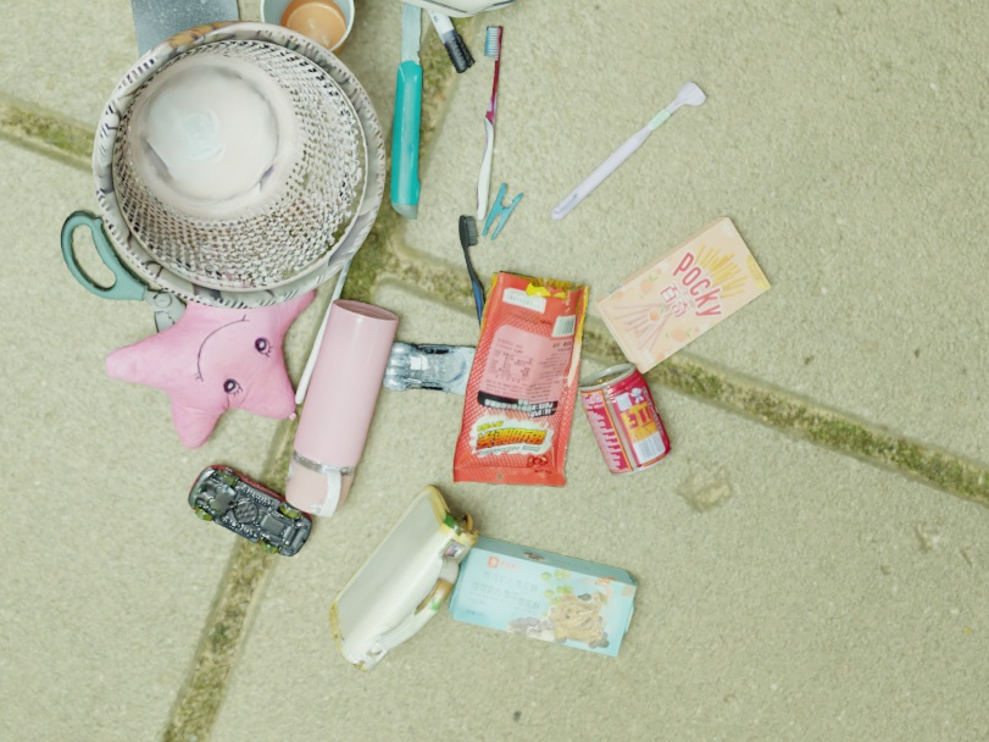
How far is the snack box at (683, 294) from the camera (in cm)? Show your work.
Opposite edges: (614, 340), (749, 248)
Real size ≈ 16.0 cm
Apparent size = sqrt((749 - 614)^2 + (340 - 248)^2) = 163 px
Focal length ≈ 1120 px
Distance from the camera = focal length * real size / apparent size = 1120 * 16.0 / 163 = 109.9 cm
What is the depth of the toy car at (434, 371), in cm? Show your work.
Opposite edges: (387, 364), (470, 369)
Real size ≈ 8.1 cm
Apparent size = sqrt((470 - 387)^2 + (369 - 364)^2) = 83 px
Distance from the camera = focal length * real size / apparent size = 1120 * 8.1 / 83 = 109.3 cm
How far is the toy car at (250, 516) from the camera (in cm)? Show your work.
Opposite edges: (193, 482), (308, 539)
Real size ≈ 12.2 cm
Apparent size = sqrt((308 - 193)^2 + (539 - 482)^2) = 128 px
Distance from the camera = focal length * real size / apparent size = 1120 * 12.2 / 128 = 106.8 cm
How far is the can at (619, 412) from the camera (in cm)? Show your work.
Opposite edges: (604, 369), (644, 469)
Real size ≈ 10.4 cm
Apparent size = sqrt((644 - 604)^2 + (469 - 369)^2) = 108 px
Distance from the camera = focal length * real size / apparent size = 1120 * 10.4 / 108 = 107.9 cm
